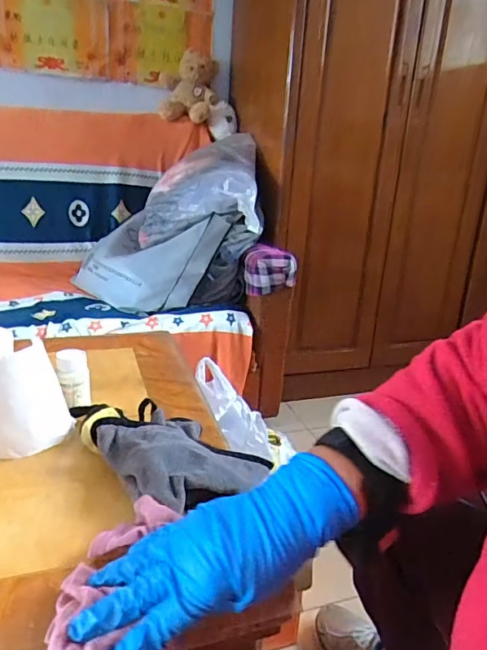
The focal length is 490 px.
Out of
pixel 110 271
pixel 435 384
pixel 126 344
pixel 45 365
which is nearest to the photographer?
pixel 435 384

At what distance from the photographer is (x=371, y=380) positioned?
171.7cm

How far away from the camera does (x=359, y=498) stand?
0.37 meters

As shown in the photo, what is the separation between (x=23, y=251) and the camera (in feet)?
5.01

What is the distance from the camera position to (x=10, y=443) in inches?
21.05

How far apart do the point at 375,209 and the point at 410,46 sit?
49.7 centimetres

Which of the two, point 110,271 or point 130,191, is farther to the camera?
point 130,191

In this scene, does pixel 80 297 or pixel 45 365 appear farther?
pixel 80 297

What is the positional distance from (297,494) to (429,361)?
0.17m

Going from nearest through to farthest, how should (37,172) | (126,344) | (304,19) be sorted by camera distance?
1. (126,344)
2. (304,19)
3. (37,172)

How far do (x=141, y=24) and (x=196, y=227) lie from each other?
82.4 cm

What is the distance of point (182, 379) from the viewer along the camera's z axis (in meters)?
0.76

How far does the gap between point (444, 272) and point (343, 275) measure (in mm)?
491

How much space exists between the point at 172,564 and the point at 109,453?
0.19 metres

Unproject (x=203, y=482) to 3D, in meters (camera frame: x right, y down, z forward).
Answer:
(-0.039, 0.151, 0.471)

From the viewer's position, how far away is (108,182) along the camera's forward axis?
1620 mm

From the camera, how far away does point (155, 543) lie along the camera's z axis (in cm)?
37.8

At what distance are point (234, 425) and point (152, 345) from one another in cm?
20.7

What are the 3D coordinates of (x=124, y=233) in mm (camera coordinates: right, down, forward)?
(-363, -279, 1495)

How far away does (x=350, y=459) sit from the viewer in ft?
1.25

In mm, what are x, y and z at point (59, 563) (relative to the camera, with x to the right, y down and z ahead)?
(-155, 201, 413)

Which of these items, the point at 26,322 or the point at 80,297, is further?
the point at 80,297

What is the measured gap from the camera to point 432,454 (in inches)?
14.53
